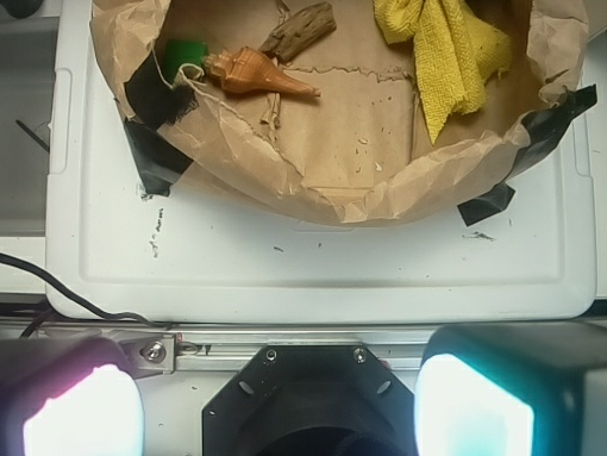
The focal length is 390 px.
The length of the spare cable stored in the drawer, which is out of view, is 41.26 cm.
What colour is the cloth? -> Yellow
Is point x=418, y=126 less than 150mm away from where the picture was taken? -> Nope
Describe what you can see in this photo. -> A crumpled brown paper container held with black tape sits on a white plastic surface, with a spiral shell, a piece of wood, a small green object and a cloth inside. Two gripper fingers with brightly lit tips show at the bottom, on either side of a dark mounting plate. A dark cable runs in from the left.
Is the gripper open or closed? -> The gripper is open, with a wide gap between its two fingers.
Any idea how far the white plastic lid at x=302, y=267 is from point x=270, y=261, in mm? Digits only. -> 24
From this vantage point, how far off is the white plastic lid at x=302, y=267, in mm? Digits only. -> 286
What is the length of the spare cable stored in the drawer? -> 41.26 cm
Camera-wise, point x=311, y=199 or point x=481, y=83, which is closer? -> point x=311, y=199
